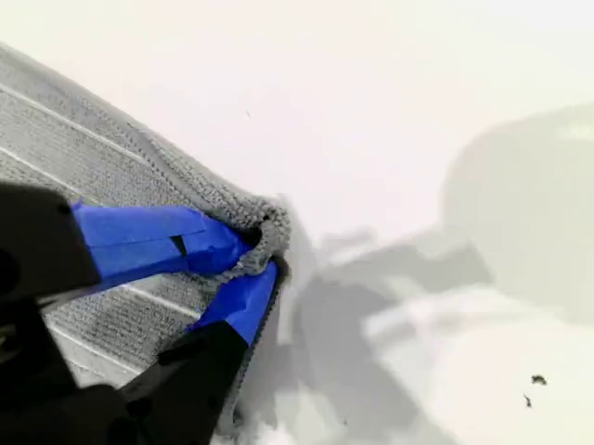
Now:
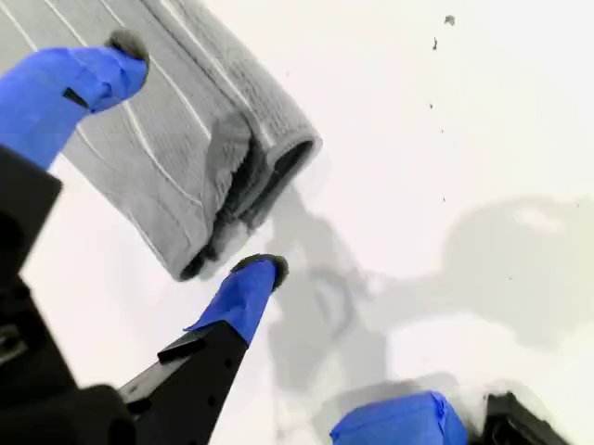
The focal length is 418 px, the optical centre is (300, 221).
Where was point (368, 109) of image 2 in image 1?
[421, 392]
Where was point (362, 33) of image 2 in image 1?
[386, 331]
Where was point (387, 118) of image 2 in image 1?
[446, 398]
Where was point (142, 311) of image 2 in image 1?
out of view
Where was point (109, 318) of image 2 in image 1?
out of view
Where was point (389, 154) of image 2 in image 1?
[462, 429]
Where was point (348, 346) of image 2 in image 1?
out of view
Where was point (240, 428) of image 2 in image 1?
out of view
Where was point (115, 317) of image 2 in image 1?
out of view
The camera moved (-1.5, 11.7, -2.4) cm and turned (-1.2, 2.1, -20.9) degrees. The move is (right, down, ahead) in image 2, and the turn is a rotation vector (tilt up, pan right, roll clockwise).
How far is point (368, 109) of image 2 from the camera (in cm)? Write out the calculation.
In image 1: (421, 392)
Lens distortion: small
Corrected for the turn = (421, 392) rotated by (1.2, -2.1, 20.9) degrees = (338, 409)
Shift in y = 409 − 109 = 300 px
Pixels from centre = 409 − 221 = 188 px
Depth = (focal length × move down − pixels from centre × move ahead) ÷ shift = (418 × 11.7 − 188 × (-2.4)) ÷ 300 = (4890.6 − (-451.2)) ÷ 300 = 5341.8 ÷ 300 = 17.8 cm
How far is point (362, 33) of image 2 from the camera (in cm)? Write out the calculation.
In image 1: (386, 331)
Lens distortion: small
Corrected for the turn = (386, 331) rotated by (1.2, -2.1, 20.9) degrees = (327, 342)
Shift in y = 342 − 33 = 309 px
Pixels from centre = 342 − 221 = 121 px
Depth = (focal length × move down − pixels from centre × move ahead) ÷ shift = (418 × 11.7 − 121 × (-2.4)) ÷ 309 = (4890.6 − (-290.4)) ÷ 309 = 5181 ÷ 309 = 16.8 cm
